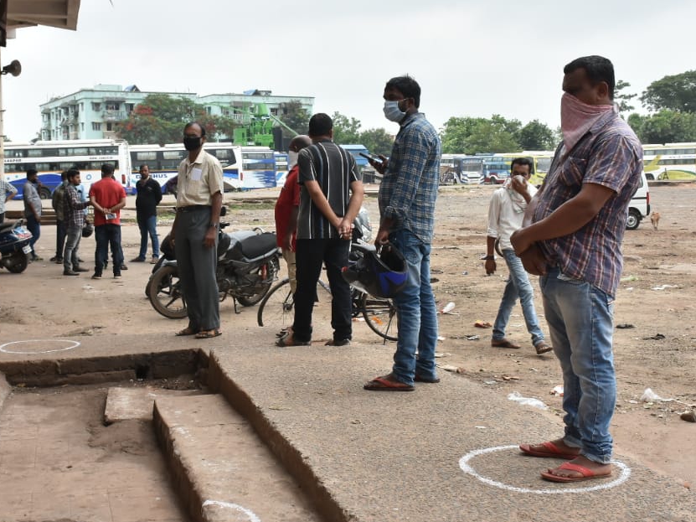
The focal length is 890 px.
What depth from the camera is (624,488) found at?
343cm

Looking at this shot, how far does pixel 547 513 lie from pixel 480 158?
221 feet

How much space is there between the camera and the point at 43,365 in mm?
6443

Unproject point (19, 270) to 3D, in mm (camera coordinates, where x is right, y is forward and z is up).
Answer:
(-5234, 14010, -147)

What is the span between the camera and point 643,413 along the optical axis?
5957mm

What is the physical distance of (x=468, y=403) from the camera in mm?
4743

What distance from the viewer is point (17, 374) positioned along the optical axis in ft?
21.0

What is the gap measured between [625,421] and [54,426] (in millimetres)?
3597

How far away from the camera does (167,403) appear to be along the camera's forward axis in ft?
17.5

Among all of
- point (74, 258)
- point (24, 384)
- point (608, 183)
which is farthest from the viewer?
point (74, 258)

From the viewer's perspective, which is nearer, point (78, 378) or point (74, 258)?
point (78, 378)

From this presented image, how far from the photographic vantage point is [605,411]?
3.51 meters

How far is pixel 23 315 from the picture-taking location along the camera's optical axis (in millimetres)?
9496

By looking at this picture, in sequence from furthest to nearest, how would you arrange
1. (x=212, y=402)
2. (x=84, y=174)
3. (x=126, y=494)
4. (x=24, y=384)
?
(x=84, y=174)
(x=24, y=384)
(x=212, y=402)
(x=126, y=494)

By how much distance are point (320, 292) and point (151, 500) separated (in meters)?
7.04

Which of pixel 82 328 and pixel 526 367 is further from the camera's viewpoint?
pixel 82 328

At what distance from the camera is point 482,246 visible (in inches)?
766

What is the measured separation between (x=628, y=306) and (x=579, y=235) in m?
7.82

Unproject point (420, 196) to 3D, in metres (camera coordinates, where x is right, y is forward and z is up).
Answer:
(0.40, 5.00, 0.36)

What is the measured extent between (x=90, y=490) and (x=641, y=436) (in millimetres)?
3193

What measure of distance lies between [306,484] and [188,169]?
3.88 m

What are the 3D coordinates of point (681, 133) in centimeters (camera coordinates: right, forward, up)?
(2977, 8121, 1139)
